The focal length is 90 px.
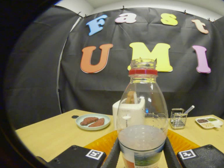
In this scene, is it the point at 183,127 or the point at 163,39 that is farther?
the point at 163,39

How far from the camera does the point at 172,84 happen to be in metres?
0.561

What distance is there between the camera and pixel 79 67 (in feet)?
2.853

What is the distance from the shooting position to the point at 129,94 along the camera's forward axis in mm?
94

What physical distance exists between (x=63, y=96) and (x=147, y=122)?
3.382 ft

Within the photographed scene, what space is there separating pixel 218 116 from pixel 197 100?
1.100 ft

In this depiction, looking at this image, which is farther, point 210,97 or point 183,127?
point 210,97

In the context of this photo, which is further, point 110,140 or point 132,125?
point 110,140

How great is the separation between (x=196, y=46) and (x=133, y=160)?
939 millimetres

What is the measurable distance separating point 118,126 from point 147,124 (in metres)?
0.034

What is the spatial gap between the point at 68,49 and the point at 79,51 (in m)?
0.219

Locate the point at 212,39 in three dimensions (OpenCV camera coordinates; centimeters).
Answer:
(91.1, -59.2, 43.4)

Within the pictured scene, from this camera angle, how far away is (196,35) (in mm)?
521

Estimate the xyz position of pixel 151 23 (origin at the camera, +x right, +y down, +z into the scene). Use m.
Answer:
(0.313, -0.714, 0.703)

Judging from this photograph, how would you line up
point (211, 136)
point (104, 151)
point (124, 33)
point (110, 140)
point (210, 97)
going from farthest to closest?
1. point (124, 33)
2. point (210, 97)
3. point (211, 136)
4. point (110, 140)
5. point (104, 151)

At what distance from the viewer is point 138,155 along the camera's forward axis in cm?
7.1

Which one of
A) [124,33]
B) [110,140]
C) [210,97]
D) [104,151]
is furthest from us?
[124,33]

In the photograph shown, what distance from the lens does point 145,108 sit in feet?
0.263

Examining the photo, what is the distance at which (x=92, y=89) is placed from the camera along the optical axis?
2.557ft

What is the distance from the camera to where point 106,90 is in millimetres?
730

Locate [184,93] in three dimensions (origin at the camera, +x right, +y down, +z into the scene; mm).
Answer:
(497, 70, 523)

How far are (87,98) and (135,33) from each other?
30.13 inches

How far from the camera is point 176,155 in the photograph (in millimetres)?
45
